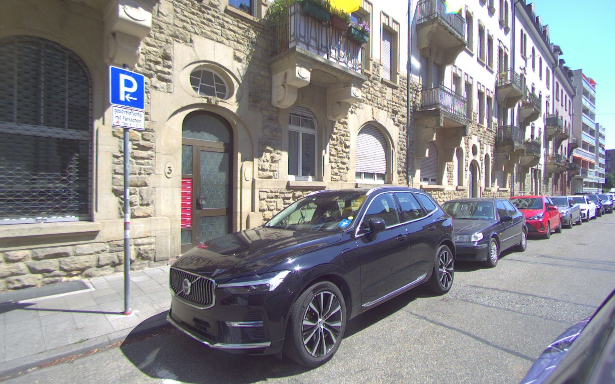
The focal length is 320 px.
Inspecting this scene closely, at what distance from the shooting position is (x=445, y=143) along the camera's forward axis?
14.9m

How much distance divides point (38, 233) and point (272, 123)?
4977mm

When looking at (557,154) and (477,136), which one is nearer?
(477,136)

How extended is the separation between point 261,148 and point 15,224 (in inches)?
182

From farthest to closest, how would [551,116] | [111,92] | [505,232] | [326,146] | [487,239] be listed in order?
[551,116]
[326,146]
[505,232]
[487,239]
[111,92]

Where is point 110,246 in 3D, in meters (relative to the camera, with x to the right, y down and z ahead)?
(-3.29, 0.95, 5.41)

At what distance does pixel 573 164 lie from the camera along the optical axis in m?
42.9

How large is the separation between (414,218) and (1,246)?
5.88 meters

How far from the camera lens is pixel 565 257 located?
24.3ft

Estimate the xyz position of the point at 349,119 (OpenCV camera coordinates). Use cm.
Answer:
(143, -205, 991)

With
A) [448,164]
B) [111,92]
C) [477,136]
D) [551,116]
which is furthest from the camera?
[551,116]

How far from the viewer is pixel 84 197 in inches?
214

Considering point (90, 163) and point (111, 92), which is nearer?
point (111, 92)

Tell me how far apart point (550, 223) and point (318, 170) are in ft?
26.9

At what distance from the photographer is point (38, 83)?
5.01 metres

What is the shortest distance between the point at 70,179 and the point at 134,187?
95 cm

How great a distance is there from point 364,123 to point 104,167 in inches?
304

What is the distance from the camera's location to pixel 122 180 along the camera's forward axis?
558 cm

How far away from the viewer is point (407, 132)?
12483mm

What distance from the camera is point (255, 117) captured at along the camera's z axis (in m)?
7.53

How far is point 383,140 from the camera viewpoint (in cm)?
1168

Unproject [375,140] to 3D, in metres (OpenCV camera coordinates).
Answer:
(2.59, -1.67, 11.37)
